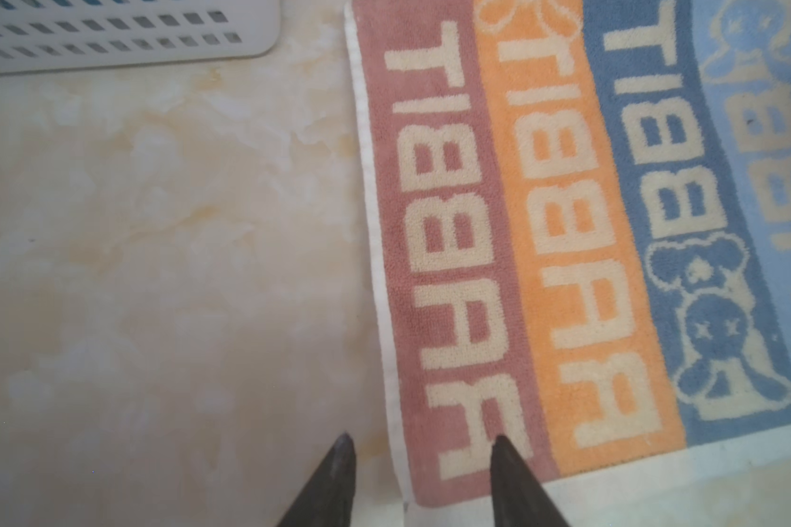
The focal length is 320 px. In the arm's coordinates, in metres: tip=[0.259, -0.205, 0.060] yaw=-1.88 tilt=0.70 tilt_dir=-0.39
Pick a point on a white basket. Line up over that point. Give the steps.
White basket: pixel (115, 16)
Spot straight below the gripper: (411, 420)
Offset right in the picture ≈ -0.130 m
Offset up in the picture ≈ 0.163 m
Picture right, in the arm's axes = (cos(yaw), sin(yaw)) = (cos(-1.88), sin(-1.88)) = (-0.304, -0.953)
Picture up, in the arm's axes = (-sin(yaw), cos(yaw)) = (0.953, -0.304)
Move = offset right × picture right + offset up × picture up = -0.130 × (-0.304, -0.953) + 0.163 × (0.953, -0.304) = (0.195, 0.074) m
Target = tip + move = (0.259, -0.205) + (0.195, 0.074) = (0.454, -0.131) m
Length of the move = √(0.195² + 0.074²) = 0.209 m
Already lined up (within 0.02 m)? 0.209 ≥ 0.02, so no
